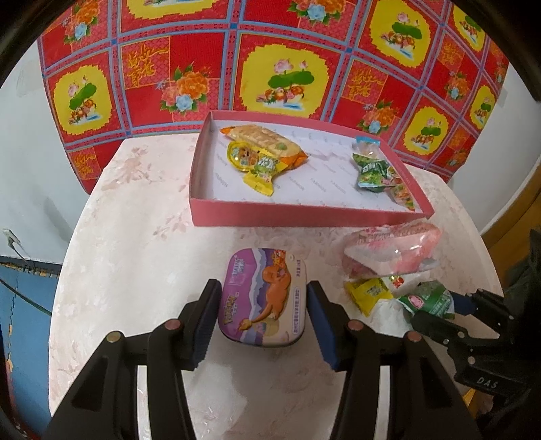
Can you see whether the red floral cloth seen at (203, 68) or the purple tin seen at (264, 298) is farther from the camera?
the red floral cloth

Width across the purple tin seen at (264, 298), please. Answer in centimeters.
roughly 4.6 cm

How far off is the pale marbled round table seen at (135, 237) from whoever took this picture? Answer in centimeters.
roughly 15.2 cm

